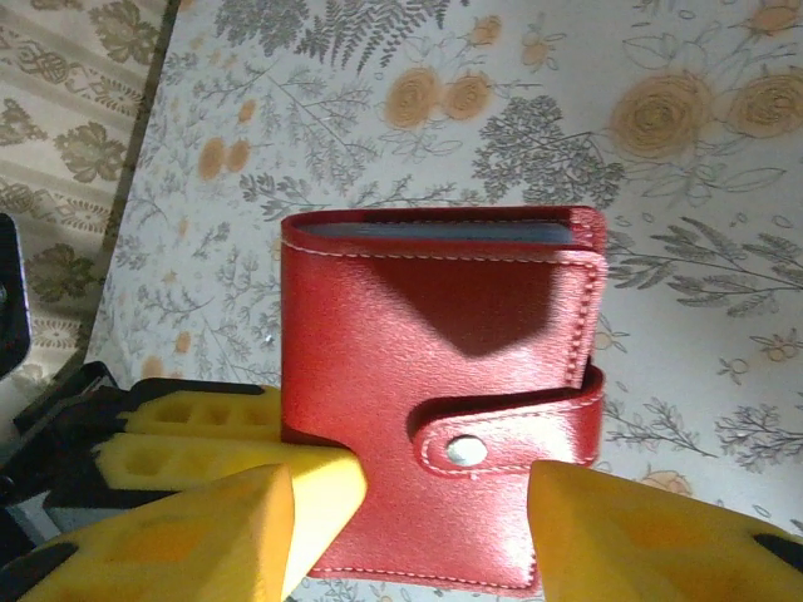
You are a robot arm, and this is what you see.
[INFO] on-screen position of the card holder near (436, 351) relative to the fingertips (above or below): above
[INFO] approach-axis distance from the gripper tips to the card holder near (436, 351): 2.8 centimetres
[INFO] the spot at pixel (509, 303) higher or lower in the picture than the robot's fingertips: higher
